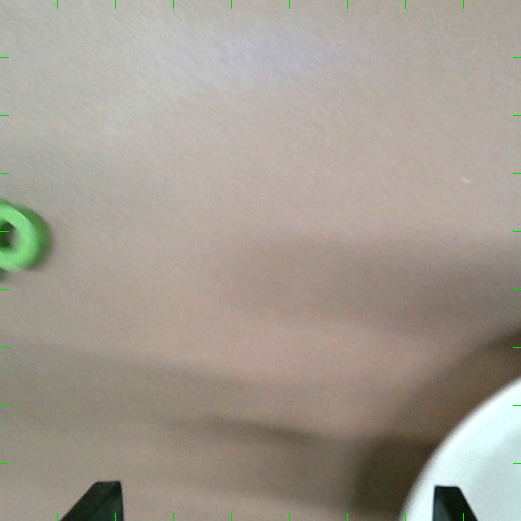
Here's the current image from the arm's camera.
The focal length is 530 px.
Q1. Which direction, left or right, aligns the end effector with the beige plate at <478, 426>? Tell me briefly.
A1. Should be right.

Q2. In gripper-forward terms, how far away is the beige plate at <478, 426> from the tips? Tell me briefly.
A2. 2.9 cm more.

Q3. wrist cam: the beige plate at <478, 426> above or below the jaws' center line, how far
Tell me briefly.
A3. Shift 1.2 cm up to line up.

